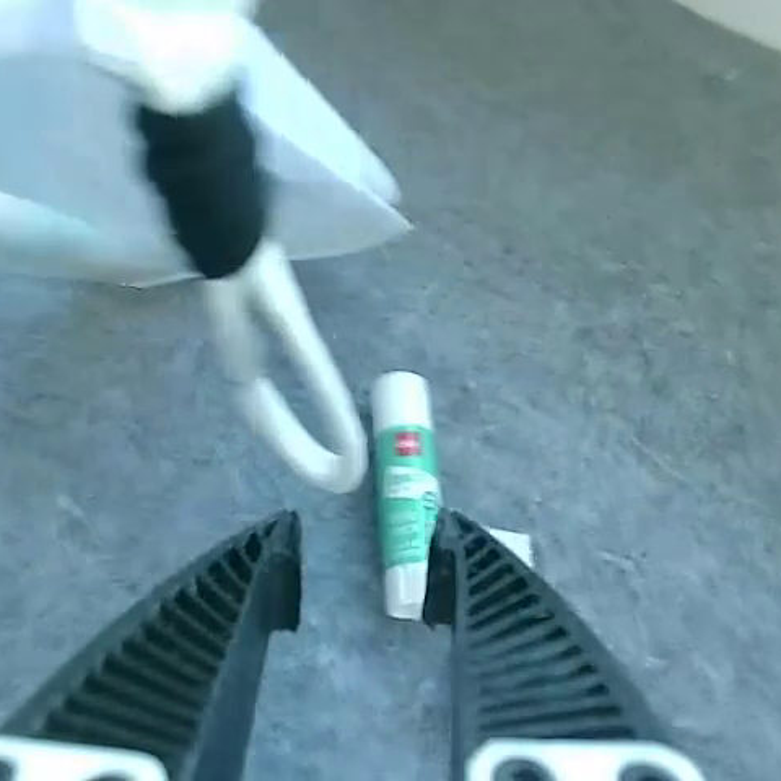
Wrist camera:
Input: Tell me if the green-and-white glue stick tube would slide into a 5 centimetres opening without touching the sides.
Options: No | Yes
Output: Yes
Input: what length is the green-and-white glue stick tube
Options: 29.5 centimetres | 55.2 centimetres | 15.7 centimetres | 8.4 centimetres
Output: 8.4 centimetres
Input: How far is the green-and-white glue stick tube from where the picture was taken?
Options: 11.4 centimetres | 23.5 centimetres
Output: 23.5 centimetres
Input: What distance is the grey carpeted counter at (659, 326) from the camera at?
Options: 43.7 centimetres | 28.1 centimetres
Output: 28.1 centimetres
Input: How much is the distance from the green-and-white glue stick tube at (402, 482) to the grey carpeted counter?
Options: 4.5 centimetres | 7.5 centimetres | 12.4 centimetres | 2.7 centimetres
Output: 12.4 centimetres
